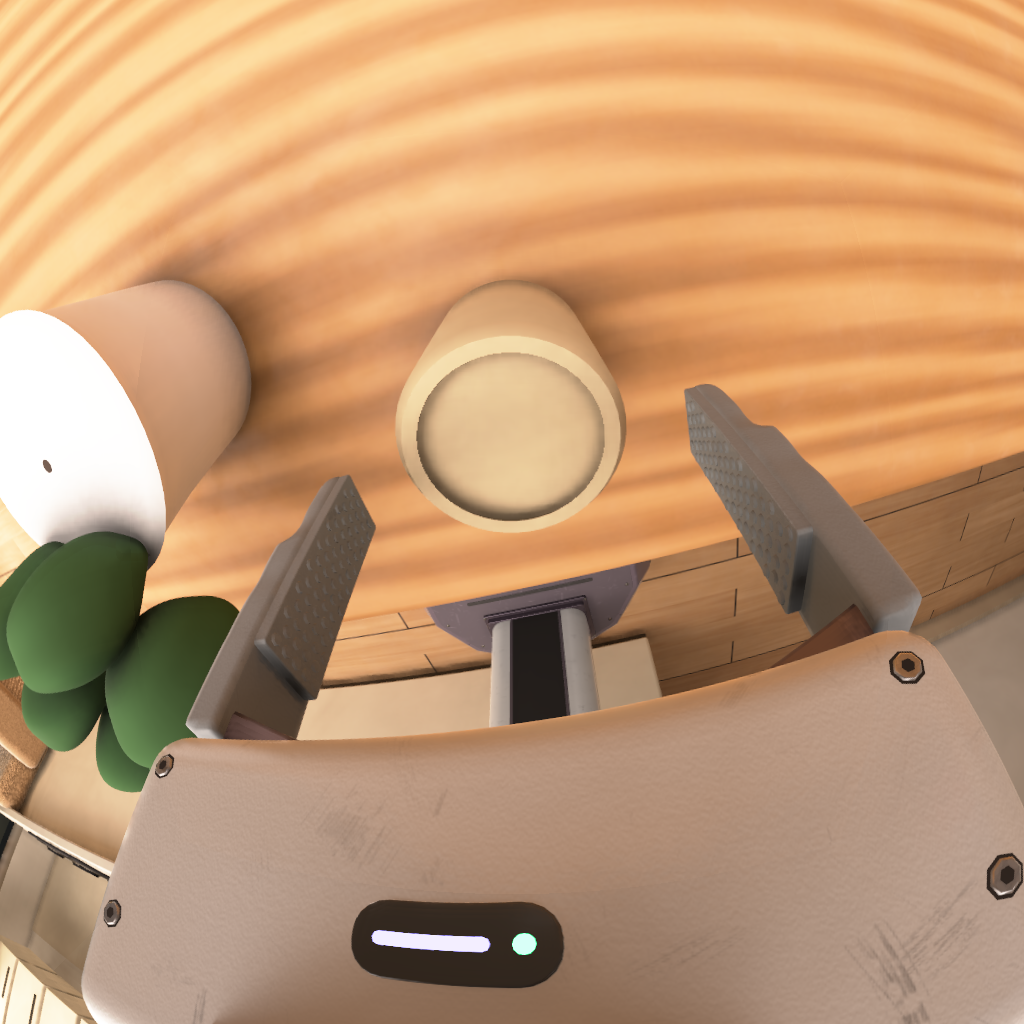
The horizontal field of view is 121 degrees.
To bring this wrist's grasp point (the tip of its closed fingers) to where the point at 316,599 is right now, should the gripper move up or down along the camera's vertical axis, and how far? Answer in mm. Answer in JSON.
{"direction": "down", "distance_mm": 37}

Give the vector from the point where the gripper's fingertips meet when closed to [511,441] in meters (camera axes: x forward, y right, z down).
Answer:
(0.012, -0.002, -0.008)

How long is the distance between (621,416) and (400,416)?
7.0cm

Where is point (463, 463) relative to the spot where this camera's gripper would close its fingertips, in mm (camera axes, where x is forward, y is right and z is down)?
(17, -18, -1)

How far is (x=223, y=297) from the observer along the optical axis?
0.703 ft

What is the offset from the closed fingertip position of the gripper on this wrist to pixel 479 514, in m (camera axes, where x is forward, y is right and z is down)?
(0.028, -0.014, 0.016)

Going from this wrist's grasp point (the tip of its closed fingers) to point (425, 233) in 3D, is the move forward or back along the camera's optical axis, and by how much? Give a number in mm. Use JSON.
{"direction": "forward", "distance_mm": 58}

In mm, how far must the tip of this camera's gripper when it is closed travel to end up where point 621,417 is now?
36

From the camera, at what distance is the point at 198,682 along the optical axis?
0.487 feet

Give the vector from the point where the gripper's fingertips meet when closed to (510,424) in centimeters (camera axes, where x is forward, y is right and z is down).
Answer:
(0.9, -0.2, -1.3)

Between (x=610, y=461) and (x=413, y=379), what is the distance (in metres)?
0.07

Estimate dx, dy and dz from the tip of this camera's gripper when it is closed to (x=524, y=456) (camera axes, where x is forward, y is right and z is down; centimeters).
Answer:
(1.5, 0.2, -0.3)

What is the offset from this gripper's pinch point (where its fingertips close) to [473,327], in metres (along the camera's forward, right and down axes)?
(-0.009, -0.013, -0.039)

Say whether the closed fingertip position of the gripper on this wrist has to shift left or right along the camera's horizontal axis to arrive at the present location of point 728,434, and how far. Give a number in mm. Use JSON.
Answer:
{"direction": "right", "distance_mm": 49}

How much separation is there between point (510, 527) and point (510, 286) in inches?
4.23

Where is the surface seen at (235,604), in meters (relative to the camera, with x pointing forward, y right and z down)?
(0.346, -0.224, 0.075)

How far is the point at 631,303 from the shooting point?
8.78 inches

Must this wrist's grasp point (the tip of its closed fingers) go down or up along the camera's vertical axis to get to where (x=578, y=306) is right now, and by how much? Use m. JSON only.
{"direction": "up", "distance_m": 0.087}

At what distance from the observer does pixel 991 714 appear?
110.2 centimetres

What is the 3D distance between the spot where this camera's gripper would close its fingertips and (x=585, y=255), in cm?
13.0
